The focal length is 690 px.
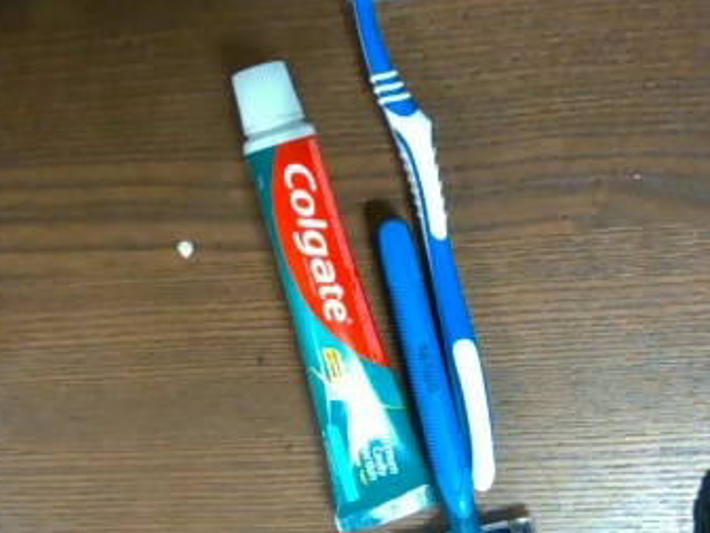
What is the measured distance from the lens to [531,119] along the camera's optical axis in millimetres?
209

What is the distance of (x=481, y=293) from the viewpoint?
216 mm

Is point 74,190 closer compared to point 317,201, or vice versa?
point 317,201

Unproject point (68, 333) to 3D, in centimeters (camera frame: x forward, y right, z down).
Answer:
(22.2, -9.5, 2.2)

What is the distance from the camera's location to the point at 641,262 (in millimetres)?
213

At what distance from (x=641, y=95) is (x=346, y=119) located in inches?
3.46

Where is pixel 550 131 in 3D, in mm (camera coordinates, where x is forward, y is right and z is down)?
(210, 59, -41)

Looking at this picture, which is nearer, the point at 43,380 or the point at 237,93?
the point at 237,93

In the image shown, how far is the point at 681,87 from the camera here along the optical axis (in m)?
0.21

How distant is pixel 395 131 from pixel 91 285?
11.0 centimetres

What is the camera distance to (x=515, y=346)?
0.22 m

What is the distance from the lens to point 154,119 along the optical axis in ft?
0.70

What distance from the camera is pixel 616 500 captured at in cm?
22.2

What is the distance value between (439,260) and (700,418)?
0.318 ft

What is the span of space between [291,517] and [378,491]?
3.5cm

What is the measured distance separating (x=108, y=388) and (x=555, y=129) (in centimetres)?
16.5

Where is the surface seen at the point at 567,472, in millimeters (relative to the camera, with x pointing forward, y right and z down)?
(221, 68, 66)

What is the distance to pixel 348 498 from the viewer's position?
0.695 feet

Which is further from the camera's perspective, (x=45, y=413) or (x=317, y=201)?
(x=45, y=413)

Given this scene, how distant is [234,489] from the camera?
226mm

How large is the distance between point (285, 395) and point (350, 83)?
3.97 inches
